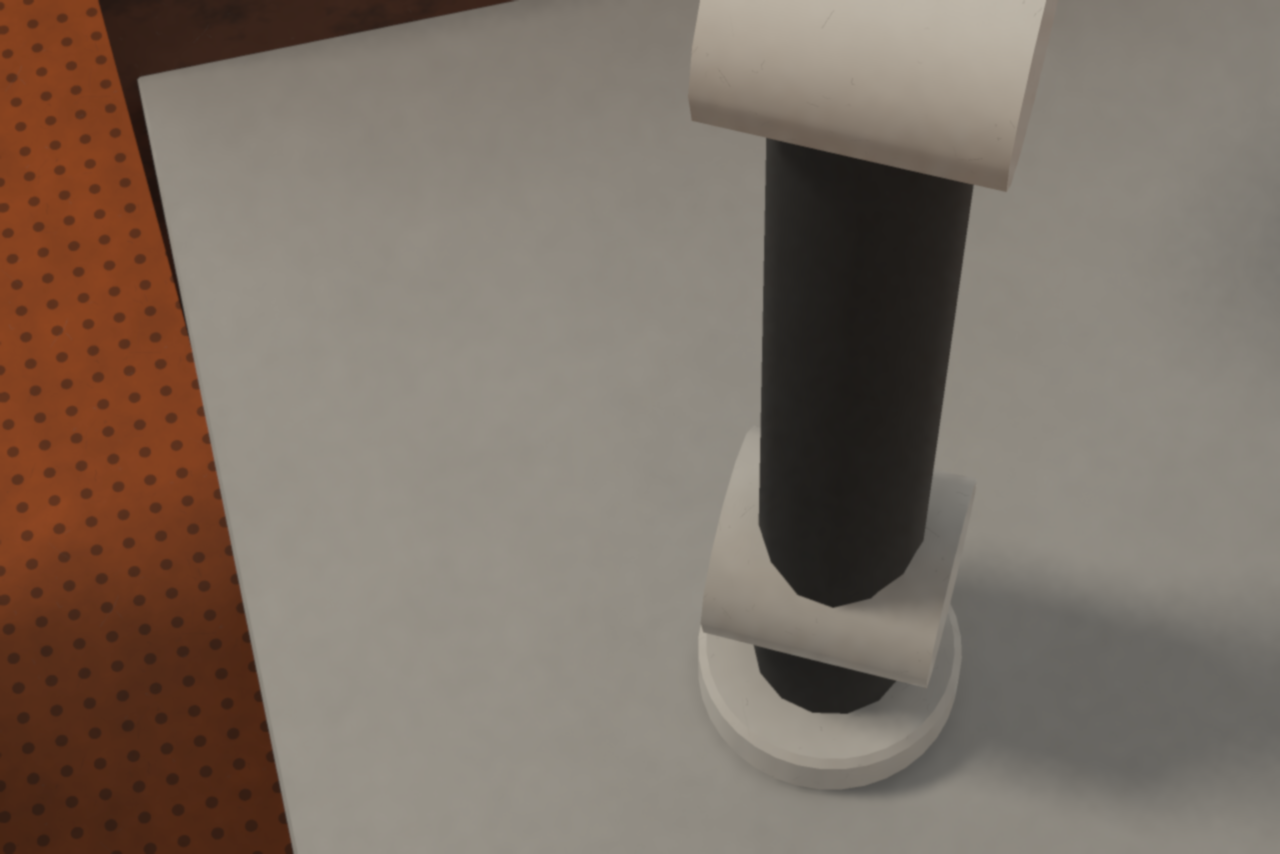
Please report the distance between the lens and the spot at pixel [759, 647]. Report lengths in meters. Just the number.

1.59

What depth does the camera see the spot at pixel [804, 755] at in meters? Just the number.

1.59

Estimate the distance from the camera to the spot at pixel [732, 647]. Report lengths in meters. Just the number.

1.62

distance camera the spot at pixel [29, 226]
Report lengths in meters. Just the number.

2.57

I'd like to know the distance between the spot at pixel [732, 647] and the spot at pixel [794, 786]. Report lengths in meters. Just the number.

0.08

